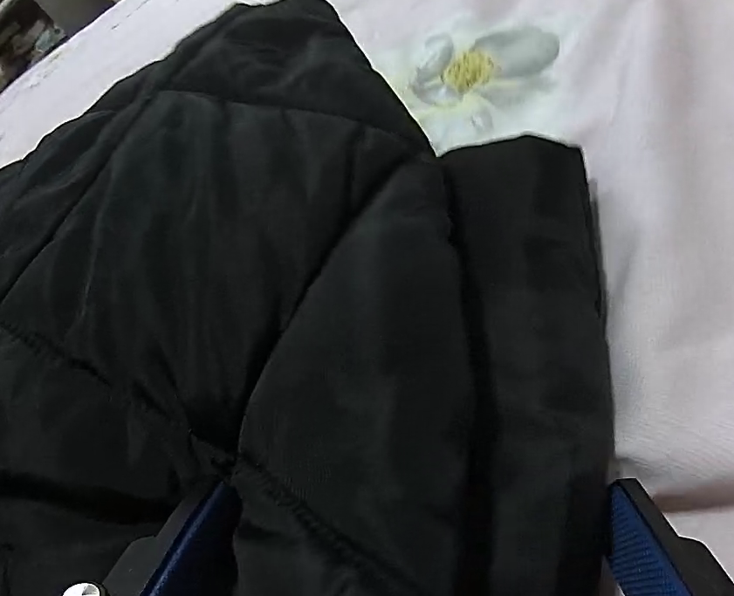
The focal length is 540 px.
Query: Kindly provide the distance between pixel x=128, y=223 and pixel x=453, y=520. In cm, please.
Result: Around 10.5 cm
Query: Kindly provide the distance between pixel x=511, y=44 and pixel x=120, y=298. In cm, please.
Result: Around 18.8 cm
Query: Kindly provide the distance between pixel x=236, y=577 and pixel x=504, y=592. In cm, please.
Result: Around 5.0 cm
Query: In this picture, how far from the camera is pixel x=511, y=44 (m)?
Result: Around 0.211 m
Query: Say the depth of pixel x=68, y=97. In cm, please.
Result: Around 58.9 cm
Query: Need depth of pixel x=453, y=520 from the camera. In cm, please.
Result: Around 8.3 cm
